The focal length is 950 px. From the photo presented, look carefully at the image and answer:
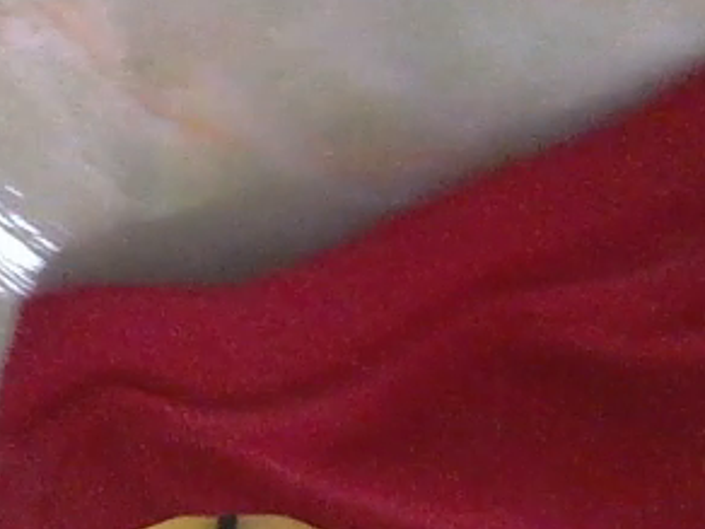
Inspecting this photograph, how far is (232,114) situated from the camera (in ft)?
0.421

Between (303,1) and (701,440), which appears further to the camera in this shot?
(701,440)

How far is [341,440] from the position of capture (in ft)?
0.467

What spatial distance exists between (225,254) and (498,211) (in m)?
0.039

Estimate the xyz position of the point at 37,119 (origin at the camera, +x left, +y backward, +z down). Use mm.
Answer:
(44, -127, -20)

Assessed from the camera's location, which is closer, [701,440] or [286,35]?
[286,35]

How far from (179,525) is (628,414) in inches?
3.12

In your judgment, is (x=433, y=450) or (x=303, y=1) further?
(x=433, y=450)

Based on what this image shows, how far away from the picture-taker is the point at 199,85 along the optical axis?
126 millimetres

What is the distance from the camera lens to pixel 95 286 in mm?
138

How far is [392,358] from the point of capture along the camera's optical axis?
0.140 m

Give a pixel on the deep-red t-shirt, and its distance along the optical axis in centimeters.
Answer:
(604, 356), 14.2 centimeters

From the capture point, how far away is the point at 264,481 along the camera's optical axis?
144mm

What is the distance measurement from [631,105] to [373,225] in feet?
0.124

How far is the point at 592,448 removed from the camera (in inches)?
5.69

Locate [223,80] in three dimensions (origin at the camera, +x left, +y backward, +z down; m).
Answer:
(0.018, -0.126, -0.025)

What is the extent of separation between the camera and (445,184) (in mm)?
135
